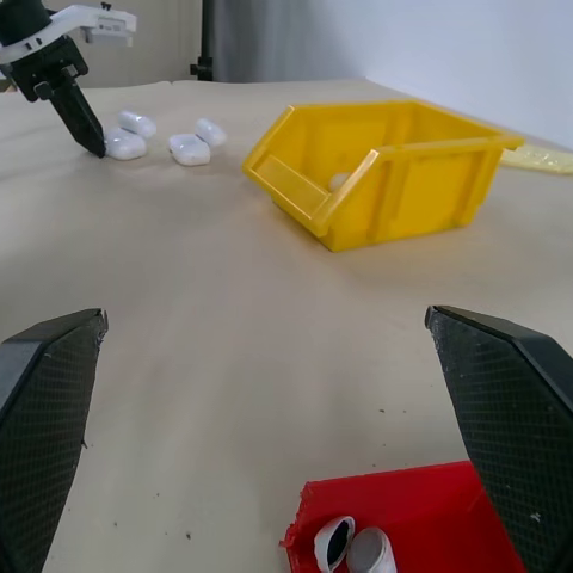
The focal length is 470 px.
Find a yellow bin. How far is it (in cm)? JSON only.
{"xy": [407, 167], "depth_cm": 33.4}
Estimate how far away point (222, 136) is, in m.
0.49
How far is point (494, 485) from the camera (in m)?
0.08
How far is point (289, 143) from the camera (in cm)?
41.6
